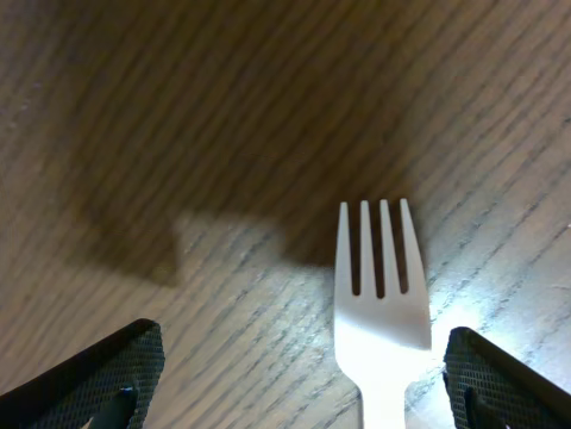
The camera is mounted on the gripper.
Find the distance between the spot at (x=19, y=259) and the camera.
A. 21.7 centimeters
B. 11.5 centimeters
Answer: B
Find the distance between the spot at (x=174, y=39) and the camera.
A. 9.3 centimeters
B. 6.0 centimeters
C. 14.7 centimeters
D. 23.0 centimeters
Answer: A
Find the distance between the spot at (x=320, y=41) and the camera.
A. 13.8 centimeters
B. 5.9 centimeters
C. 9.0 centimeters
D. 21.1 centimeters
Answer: C
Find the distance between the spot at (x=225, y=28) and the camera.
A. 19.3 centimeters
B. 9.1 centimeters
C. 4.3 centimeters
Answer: B
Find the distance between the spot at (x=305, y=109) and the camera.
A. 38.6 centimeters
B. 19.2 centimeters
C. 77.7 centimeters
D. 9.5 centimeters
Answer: D
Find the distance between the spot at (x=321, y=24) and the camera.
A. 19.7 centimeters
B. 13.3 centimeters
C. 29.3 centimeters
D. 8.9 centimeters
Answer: D
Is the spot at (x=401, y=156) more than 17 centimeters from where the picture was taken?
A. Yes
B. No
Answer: B
